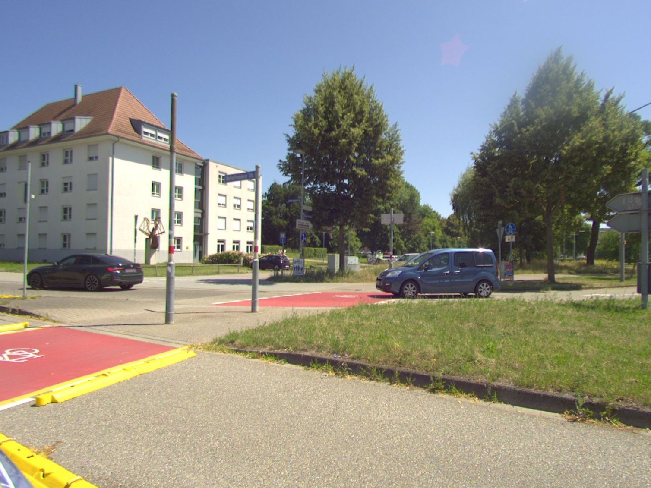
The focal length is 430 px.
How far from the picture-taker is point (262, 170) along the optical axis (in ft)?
35.2

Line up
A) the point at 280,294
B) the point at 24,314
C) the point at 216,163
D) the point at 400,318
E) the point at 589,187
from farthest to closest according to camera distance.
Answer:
the point at 216,163 → the point at 589,187 → the point at 280,294 → the point at 24,314 → the point at 400,318

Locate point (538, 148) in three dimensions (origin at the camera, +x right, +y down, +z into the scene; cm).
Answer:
(1059, -462, 2110)

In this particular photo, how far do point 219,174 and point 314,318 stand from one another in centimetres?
4545

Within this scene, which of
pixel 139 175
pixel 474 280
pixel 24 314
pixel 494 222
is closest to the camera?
pixel 24 314

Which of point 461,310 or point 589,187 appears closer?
point 461,310

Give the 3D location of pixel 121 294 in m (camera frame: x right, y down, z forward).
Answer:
(-7.60, 1.85, 16.33)

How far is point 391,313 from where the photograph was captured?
9951 mm

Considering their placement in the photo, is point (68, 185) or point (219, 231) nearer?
point (68, 185)

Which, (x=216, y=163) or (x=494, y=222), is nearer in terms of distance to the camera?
(x=494, y=222)

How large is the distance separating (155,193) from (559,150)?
3845cm

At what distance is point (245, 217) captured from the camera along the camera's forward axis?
2245 inches

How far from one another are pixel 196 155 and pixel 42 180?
1534cm

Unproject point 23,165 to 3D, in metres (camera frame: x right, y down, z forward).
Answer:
(-32.16, -8.15, 46.75)

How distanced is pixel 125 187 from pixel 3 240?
18.5 metres

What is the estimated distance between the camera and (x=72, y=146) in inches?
1664

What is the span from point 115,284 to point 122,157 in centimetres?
2870

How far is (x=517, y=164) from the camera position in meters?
22.0

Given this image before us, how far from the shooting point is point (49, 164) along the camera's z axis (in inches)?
1765

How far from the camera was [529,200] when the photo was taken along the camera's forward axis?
67.4 feet

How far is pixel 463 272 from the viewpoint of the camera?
14.8 meters

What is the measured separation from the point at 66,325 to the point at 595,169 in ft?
79.0

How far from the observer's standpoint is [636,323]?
8.35 meters
